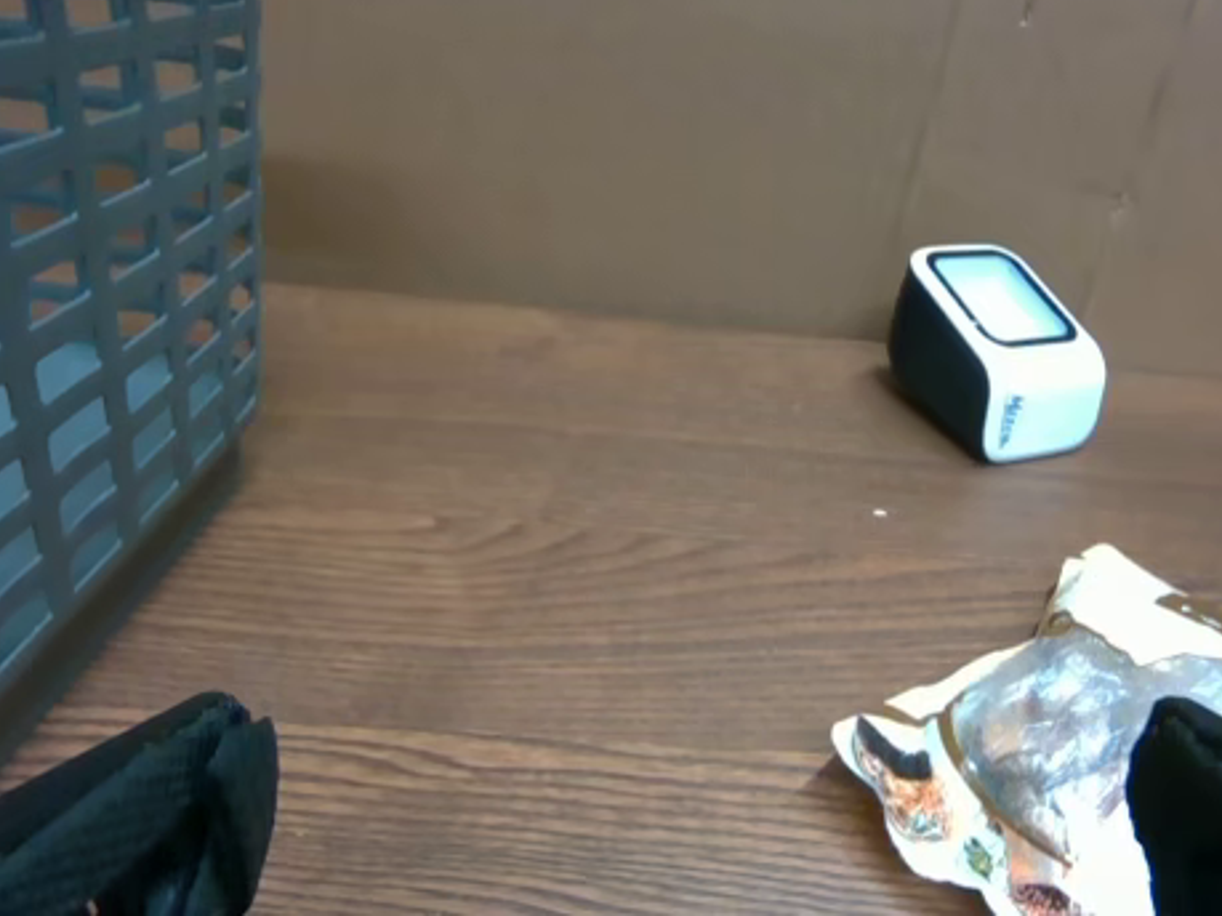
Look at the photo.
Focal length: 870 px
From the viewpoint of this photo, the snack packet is 28 centimeters away.
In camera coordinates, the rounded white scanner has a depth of 47 centimeters.
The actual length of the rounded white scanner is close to 14 centimeters.
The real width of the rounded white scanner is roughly 10 centimeters.
